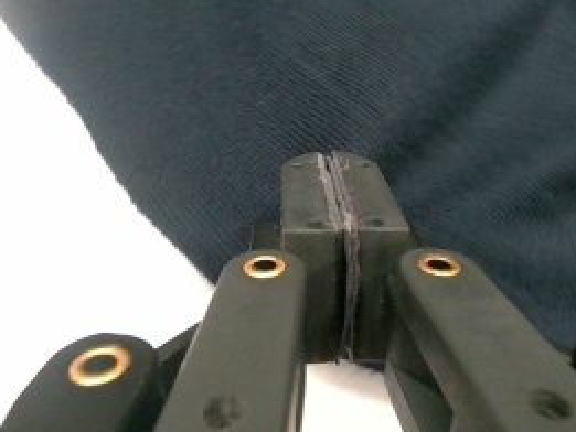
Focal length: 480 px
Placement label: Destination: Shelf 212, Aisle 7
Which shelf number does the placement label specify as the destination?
Shelf 212

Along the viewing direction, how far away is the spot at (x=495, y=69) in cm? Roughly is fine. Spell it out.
Eighteen centimetres.

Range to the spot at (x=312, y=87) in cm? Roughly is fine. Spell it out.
Sixteen centimetres.

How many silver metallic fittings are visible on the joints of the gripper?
The metallic fittings on the joints are copper-coloured rather than silver.

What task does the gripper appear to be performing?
The gripper appears to be handling a piece of dark fabric on a white surface.

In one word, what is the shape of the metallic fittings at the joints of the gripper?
Round

